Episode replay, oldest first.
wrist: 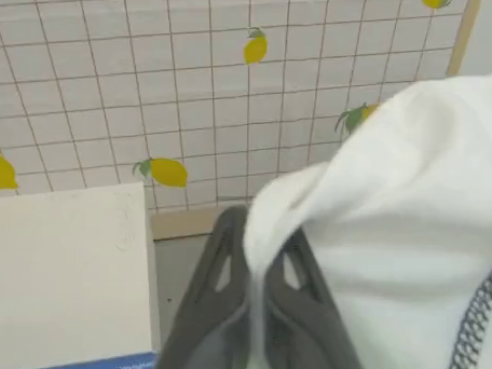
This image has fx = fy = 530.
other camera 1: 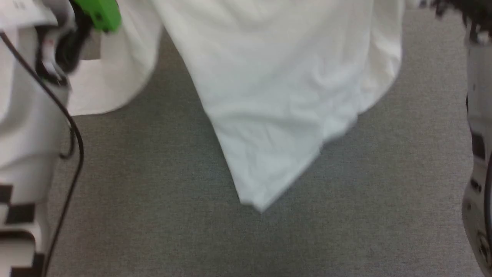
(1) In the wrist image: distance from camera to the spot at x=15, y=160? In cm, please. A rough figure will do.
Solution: Roughly 74 centimetres.
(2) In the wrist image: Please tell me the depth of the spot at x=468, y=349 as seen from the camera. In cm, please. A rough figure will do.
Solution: Roughly 14 centimetres.
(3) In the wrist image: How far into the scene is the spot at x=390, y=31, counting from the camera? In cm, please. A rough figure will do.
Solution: Roughly 71 centimetres.
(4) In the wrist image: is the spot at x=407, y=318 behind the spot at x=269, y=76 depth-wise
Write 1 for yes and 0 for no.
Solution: 0
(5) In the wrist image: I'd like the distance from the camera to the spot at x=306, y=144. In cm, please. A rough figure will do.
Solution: Roughly 82 centimetres.
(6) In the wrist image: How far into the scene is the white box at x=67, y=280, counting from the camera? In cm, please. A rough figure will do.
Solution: Roughly 68 centimetres.
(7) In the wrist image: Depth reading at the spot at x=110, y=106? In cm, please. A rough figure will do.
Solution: Roughly 71 centimetres.
